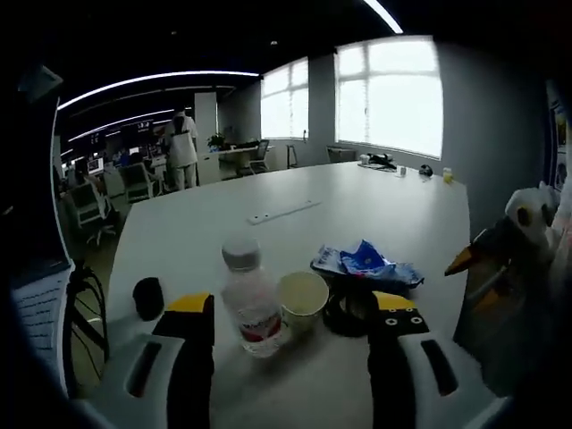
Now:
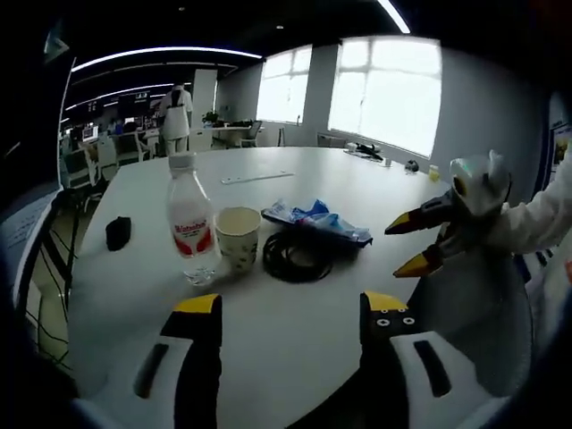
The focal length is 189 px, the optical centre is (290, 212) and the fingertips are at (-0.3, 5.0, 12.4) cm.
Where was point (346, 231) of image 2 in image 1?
[402, 276]
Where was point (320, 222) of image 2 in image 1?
[379, 274]
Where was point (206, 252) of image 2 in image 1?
[274, 334]
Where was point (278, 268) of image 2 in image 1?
[338, 323]
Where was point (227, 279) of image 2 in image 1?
[291, 344]
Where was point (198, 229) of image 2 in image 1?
[270, 320]
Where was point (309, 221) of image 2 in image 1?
[369, 274]
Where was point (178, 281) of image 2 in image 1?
[238, 356]
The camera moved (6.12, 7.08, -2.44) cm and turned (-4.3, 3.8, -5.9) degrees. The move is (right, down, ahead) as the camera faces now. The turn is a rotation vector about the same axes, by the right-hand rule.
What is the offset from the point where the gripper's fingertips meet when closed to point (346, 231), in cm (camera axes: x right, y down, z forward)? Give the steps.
Match in image 1: (402, 276)
Lens distortion: too large to triangulate
Estimated depth: about 30.3 cm
Right of the camera: about 9.2 cm
Down from the camera: about 3.1 cm
Offset = (right, down, depth) - fingertips = (9.2, 3.1, 30.3) - (-0.3, 5.0, 12.4) = (9.5, -1.9, 17.9) cm
Between the fingers? no
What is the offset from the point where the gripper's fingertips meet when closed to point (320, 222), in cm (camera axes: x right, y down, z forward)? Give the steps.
Match in image 1: (379, 274)
Lens distortion: too large to triangulate
Estimated depth: about 29.3 cm
Right of the camera = (x - centre x) * depth / focal length = (320 - 290) * 29.3 / 189 = 4.7 cm
Down from the camera = (y - centre y) * depth / focal length = (222 - 212) * 29.3 / 189 = 1.6 cm
Offset = (right, down, depth) - fingertips = (4.7, 1.6, 29.3) - (-0.3, 5.0, 12.4) = (5.0, -3.4, 16.9) cm
Between the fingers? no
